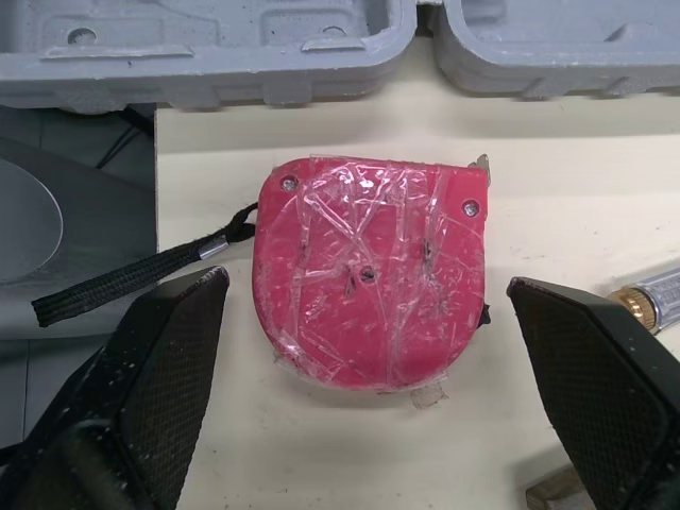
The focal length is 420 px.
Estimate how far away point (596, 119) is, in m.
0.126
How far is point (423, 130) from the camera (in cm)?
12.0
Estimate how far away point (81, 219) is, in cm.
20.1
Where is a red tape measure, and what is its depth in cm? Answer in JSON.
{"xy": [371, 299], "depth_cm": 9.2}
